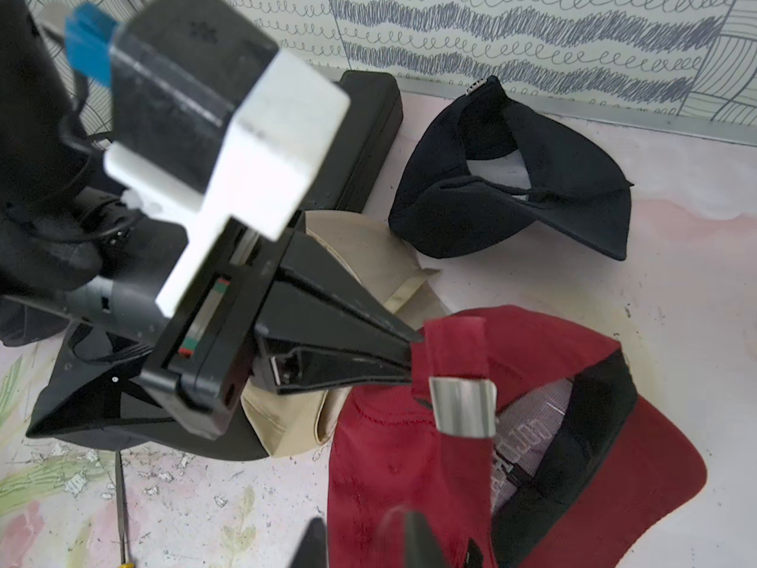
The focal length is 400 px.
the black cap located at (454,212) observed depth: 12.5 in
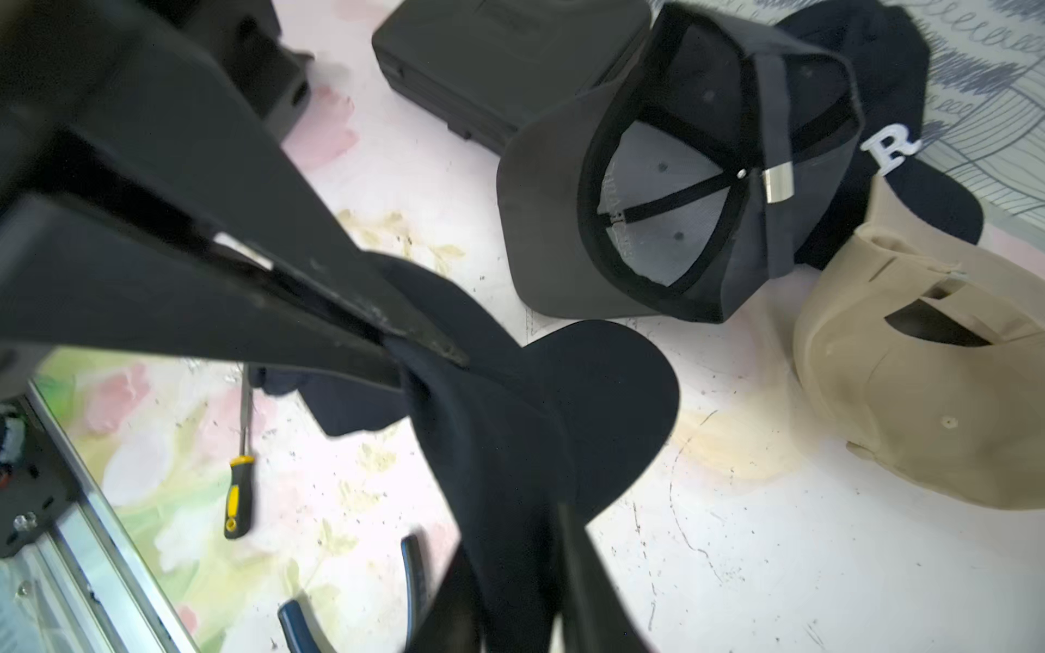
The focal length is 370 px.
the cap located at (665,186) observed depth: 14.2 in
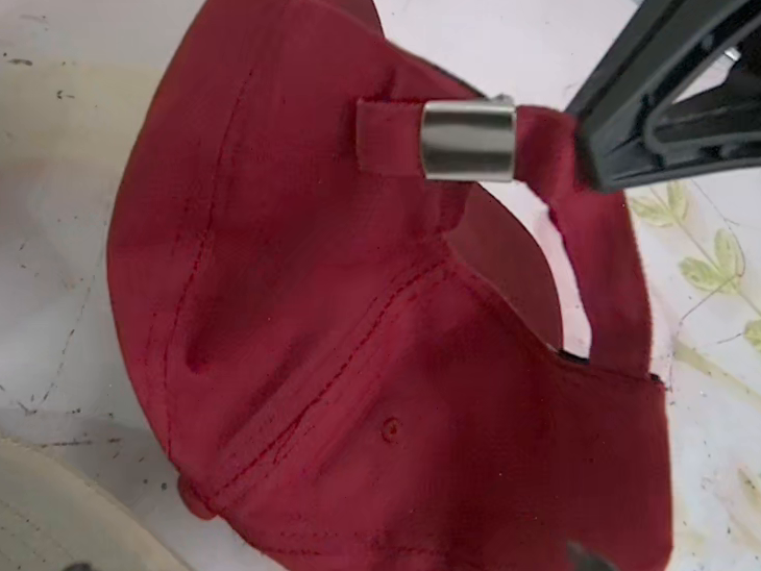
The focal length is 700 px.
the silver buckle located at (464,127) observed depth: 6.0 in
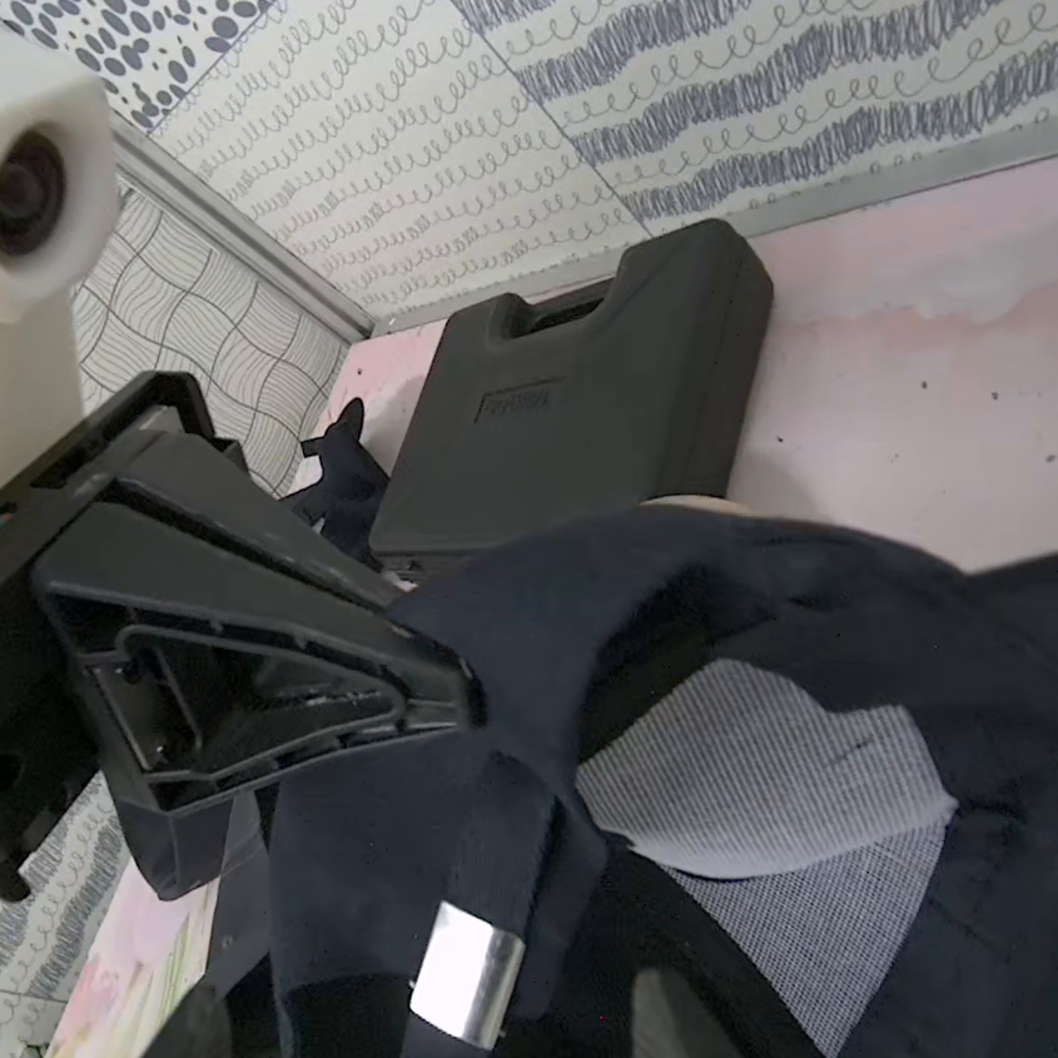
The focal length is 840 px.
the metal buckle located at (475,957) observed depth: 6.0 in
